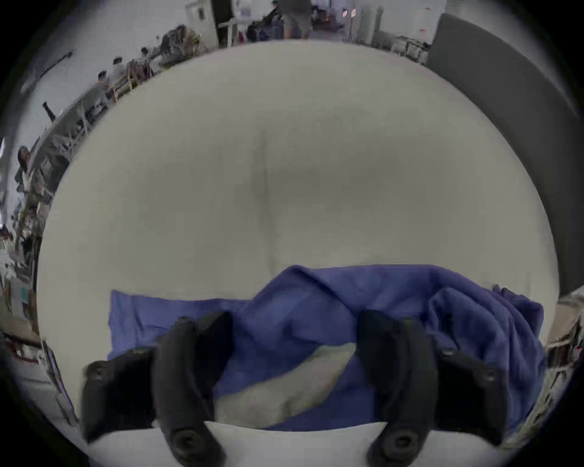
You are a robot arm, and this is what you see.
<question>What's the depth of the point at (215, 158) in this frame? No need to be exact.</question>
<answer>Approx. 16 cm</answer>
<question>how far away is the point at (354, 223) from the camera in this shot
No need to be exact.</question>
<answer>Approx. 13 cm</answer>
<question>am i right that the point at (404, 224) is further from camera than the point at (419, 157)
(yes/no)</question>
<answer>No</answer>
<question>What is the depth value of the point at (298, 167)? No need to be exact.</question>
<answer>Approx. 15 cm</answer>
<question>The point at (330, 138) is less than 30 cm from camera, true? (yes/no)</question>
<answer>Yes</answer>
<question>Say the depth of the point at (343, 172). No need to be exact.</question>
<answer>Approx. 14 cm</answer>
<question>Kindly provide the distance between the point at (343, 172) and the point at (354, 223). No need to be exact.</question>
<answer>Approx. 5 cm</answer>
